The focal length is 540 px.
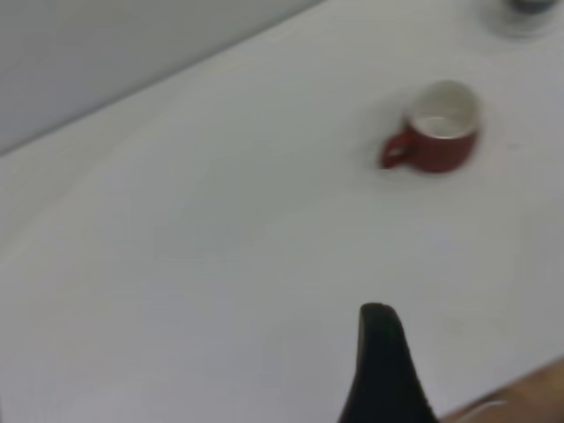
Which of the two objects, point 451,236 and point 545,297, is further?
point 451,236

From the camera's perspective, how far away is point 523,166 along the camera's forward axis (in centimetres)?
66.2

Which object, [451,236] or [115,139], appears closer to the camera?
[451,236]

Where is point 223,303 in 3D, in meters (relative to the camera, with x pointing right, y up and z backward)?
(-0.079, -0.105, -0.659)

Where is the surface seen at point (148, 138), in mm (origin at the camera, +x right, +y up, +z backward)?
(-198, 113, -768)

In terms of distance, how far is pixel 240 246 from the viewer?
0.685 meters

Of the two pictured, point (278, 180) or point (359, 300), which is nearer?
point (359, 300)

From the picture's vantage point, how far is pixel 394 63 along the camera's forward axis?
2.454ft

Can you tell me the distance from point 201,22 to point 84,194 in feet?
0.939

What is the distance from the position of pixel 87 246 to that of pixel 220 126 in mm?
241

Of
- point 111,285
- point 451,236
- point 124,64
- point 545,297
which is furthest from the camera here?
point 124,64

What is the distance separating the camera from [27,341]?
68.2cm

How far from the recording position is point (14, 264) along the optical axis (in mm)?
726

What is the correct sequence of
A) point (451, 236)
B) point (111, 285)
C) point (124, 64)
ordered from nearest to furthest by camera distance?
point (451, 236)
point (111, 285)
point (124, 64)

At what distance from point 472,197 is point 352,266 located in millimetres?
168

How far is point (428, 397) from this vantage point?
582mm

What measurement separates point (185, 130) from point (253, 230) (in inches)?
7.34

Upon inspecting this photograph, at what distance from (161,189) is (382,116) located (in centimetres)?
31.2

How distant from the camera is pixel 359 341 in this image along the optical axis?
0.348 feet

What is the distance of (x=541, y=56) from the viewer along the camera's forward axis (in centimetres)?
71.5

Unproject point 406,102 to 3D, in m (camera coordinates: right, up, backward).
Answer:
(0.158, 0.154, -0.723)

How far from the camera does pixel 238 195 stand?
712 mm

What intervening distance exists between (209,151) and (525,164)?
0.407 m
